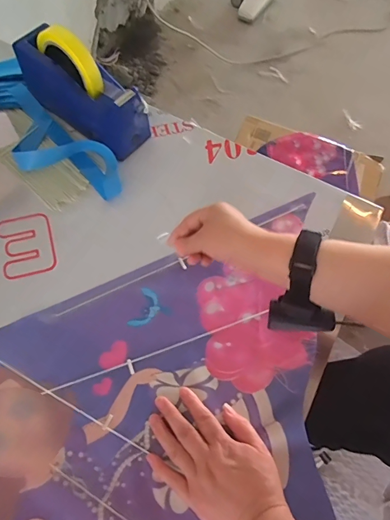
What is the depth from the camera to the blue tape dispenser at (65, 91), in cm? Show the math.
Opposite edges: (14, 41), (148, 139)
Actual size across the view ~ 23.8 cm
Size in the image = sqrt((148 - 14)**2 + (139 - 41)**2) = 166 px
Focal length ~ 380 px
Depth = focal length * actual size / size in the image = 380 * 23.8 / 166 = 54.5 cm
